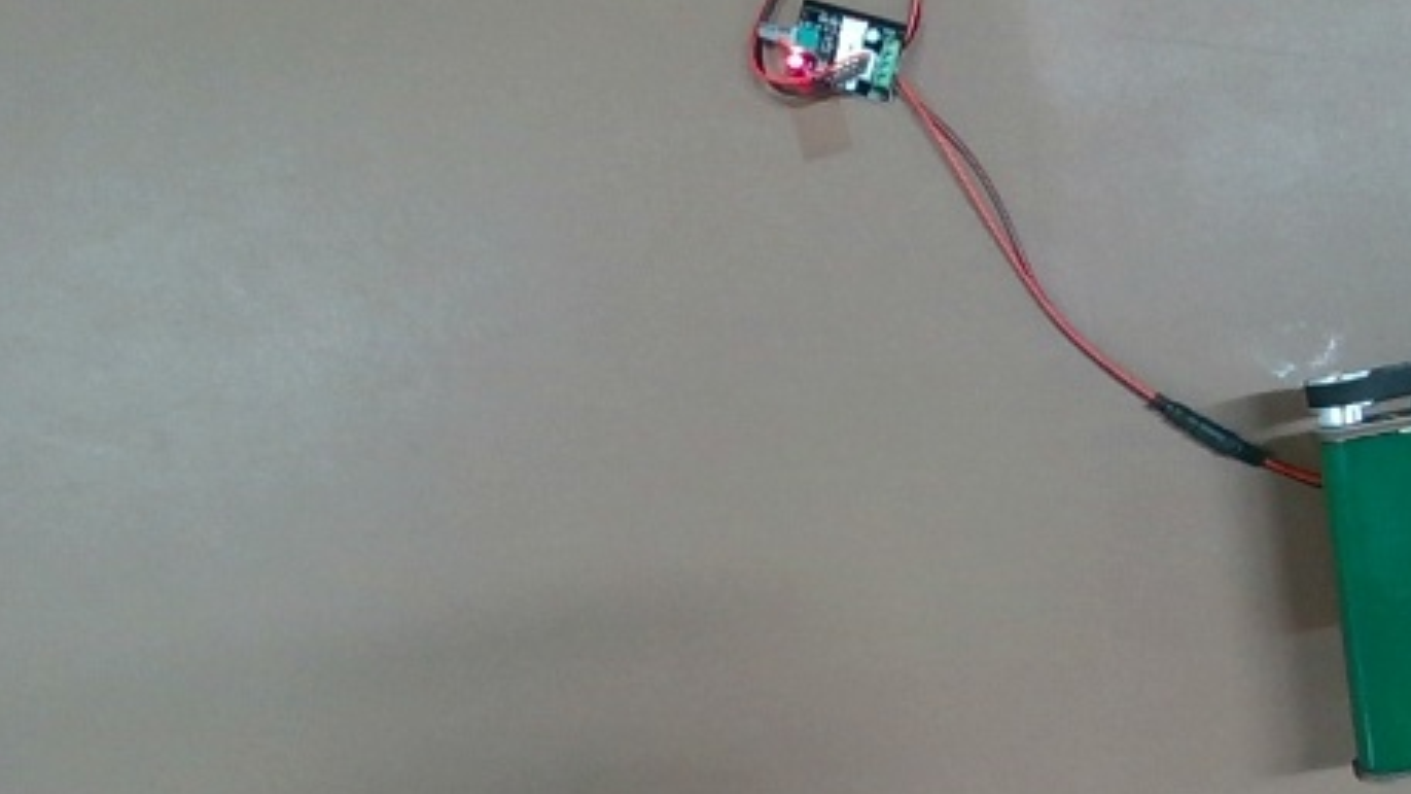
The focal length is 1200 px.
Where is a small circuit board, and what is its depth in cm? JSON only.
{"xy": [853, 44], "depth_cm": 53.7}
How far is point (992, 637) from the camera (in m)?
0.590
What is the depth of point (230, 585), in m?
0.602
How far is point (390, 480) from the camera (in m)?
0.590
